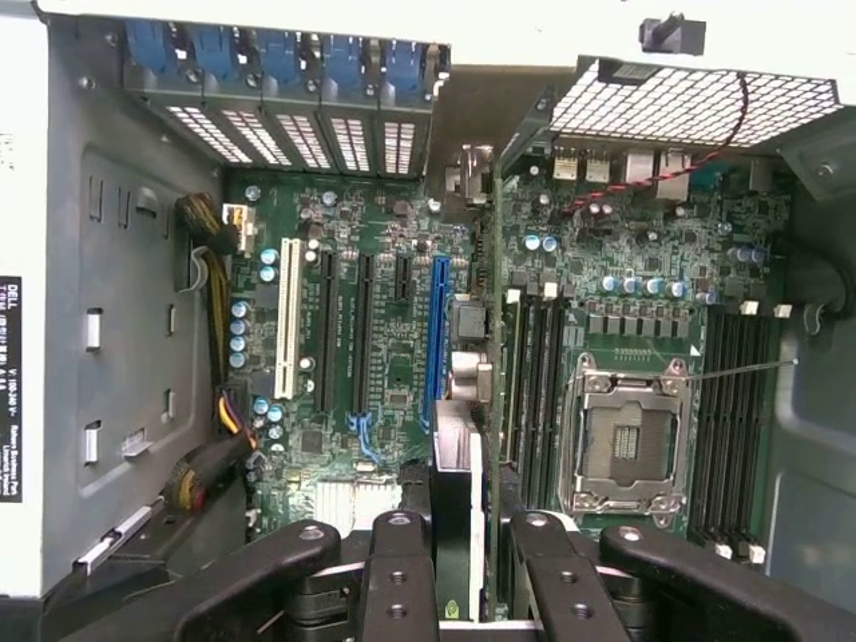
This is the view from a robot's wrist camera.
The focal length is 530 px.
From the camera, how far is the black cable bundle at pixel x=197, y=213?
Approx. 0.220 m.

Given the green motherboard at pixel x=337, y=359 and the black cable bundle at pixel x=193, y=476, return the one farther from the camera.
The green motherboard.

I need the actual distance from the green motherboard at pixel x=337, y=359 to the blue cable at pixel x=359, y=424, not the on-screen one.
Approx. 0.038 m.

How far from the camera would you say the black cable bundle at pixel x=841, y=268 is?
Approx. 0.274 m.

